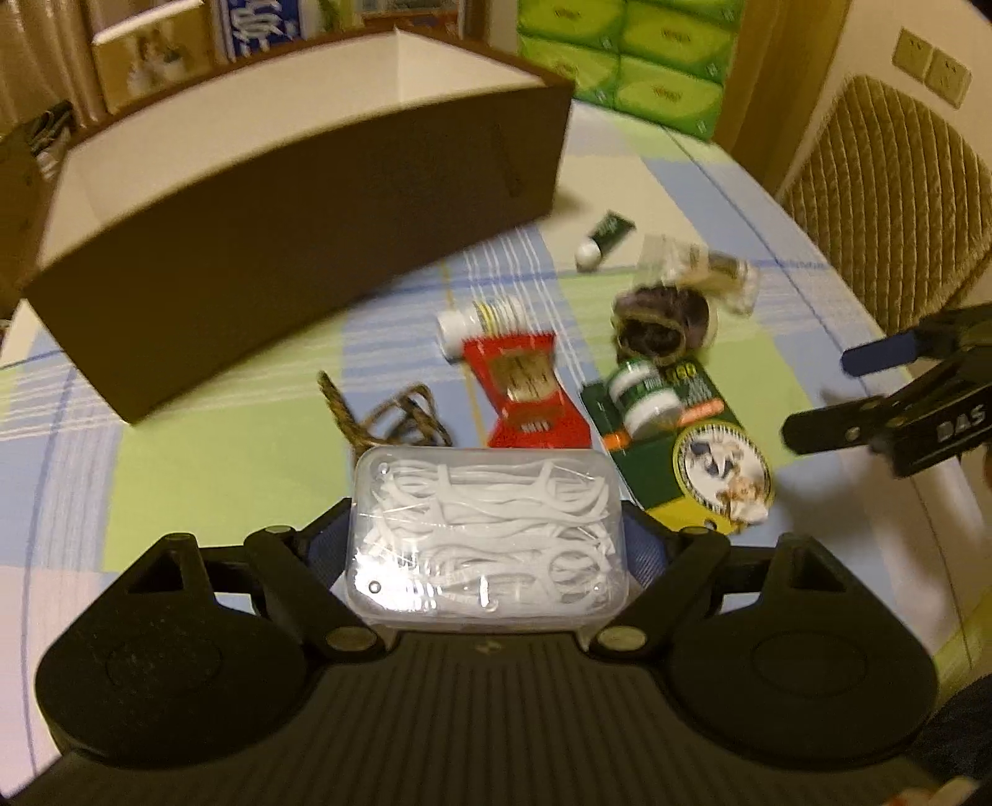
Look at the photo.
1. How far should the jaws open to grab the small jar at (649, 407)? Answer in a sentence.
For the small jar at (649, 407), the width is 2.9 cm.
